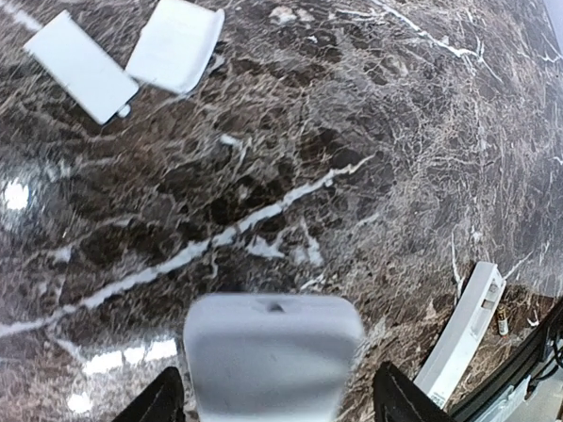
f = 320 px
Looking at the spot at <49, 280> and the spot at <286, 150>, what sits nearer the lens is the spot at <49, 280>.
By my estimate, the spot at <23, 69> is 11 cm from the camera.
The camera sees the spot at <51, 333> at a depth of 12 cm.
The spot at <356, 14> sits 18 cm from the camera.
The range from the camera to the spot at <535, 146> is 30 cm.
Looking through the camera, the spot at <410, 346> is about 21 cm away.
A string stretched from the spot at <51, 333> to the spot at <535, 146> would measure 47 cm.
